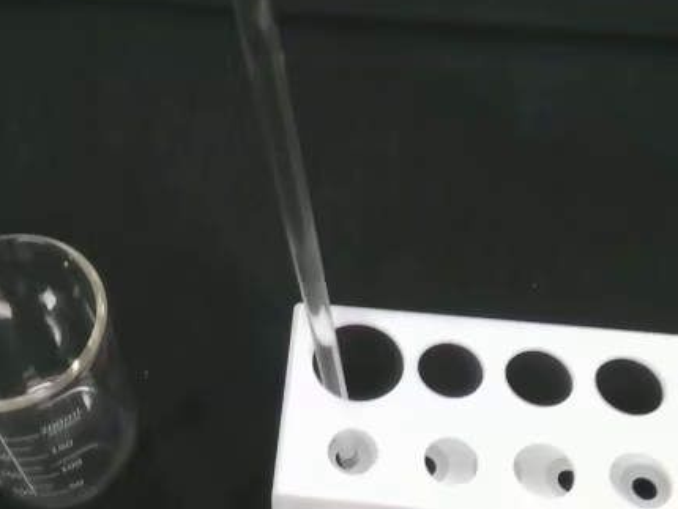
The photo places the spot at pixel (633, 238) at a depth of 465 mm.
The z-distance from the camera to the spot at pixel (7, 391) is 367 mm.
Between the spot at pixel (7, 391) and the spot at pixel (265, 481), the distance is 108 mm.
